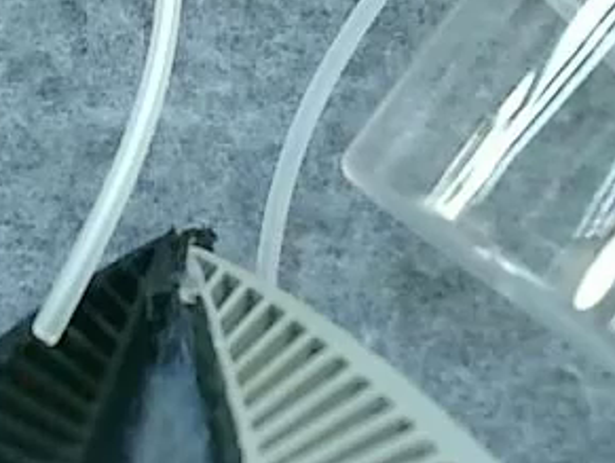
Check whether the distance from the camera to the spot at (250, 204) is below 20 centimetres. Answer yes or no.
yes
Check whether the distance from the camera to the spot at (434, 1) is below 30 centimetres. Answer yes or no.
yes
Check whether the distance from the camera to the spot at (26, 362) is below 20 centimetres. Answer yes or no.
yes
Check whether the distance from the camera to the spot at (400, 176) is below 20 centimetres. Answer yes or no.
yes
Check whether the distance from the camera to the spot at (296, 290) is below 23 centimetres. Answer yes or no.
yes
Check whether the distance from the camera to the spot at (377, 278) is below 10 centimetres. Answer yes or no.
no
